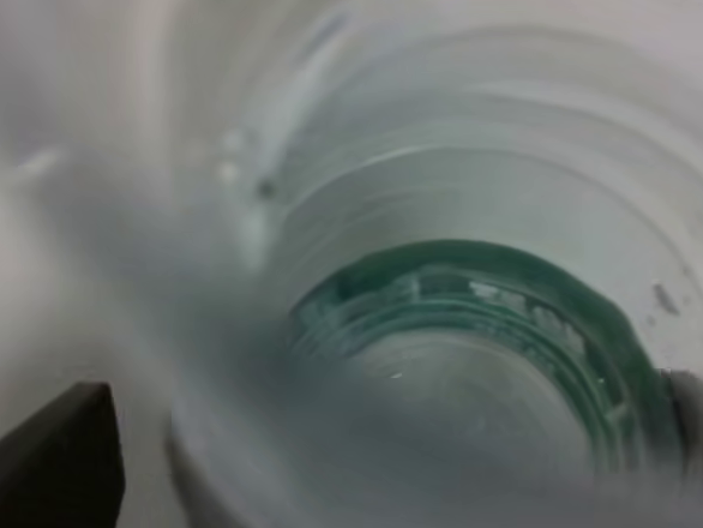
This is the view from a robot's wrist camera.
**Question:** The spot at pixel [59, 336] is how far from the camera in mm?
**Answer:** 180 mm

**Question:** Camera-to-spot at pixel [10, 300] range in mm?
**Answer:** 184 mm

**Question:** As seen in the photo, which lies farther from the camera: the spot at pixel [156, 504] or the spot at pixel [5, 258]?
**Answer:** the spot at pixel [5, 258]

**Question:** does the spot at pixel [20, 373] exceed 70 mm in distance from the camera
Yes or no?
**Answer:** yes

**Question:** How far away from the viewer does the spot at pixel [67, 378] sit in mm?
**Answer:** 175 mm

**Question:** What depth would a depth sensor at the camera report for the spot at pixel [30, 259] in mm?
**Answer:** 189 mm

